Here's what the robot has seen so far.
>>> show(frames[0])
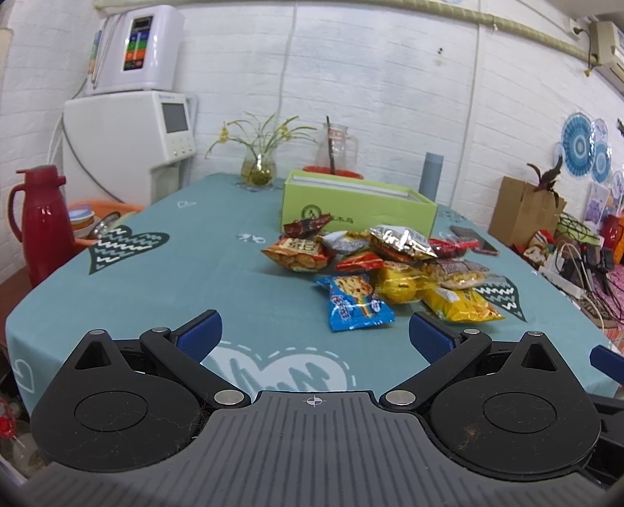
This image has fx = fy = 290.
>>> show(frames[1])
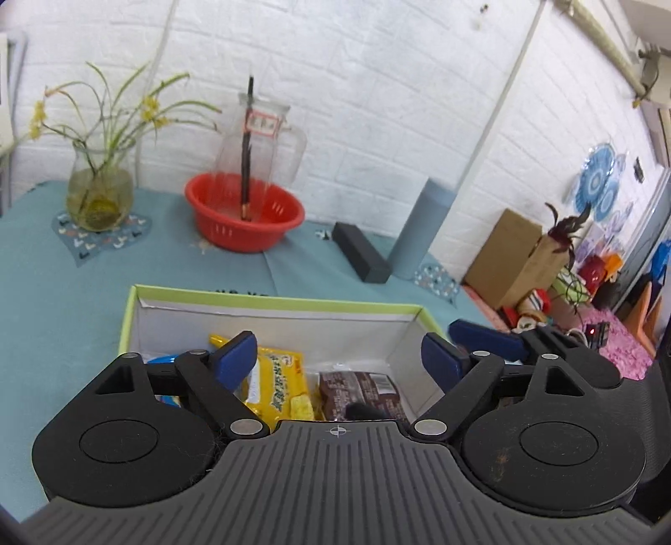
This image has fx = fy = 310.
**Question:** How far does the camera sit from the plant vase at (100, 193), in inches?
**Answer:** 12.6

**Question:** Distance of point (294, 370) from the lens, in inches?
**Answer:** 10.3

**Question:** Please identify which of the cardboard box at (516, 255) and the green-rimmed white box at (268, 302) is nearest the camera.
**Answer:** green-rimmed white box

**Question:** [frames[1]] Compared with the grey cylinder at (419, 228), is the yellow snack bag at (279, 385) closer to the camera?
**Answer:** Yes.

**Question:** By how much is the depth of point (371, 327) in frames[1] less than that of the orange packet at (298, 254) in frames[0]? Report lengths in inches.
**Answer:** 1.9

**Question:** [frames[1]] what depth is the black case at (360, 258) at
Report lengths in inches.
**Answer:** 20.6

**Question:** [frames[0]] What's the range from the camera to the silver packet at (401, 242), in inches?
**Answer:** 14.6

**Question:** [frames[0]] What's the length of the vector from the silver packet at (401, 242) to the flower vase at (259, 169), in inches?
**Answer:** 23.2

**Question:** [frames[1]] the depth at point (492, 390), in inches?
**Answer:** 3.2

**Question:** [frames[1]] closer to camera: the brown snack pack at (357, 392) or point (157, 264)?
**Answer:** brown snack pack at (357, 392)

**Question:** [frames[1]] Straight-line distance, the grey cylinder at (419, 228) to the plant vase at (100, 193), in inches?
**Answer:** 19.9

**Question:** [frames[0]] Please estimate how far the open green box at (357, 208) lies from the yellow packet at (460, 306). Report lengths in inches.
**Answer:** 10.5

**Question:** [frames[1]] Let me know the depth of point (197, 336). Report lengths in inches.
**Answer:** 9.5

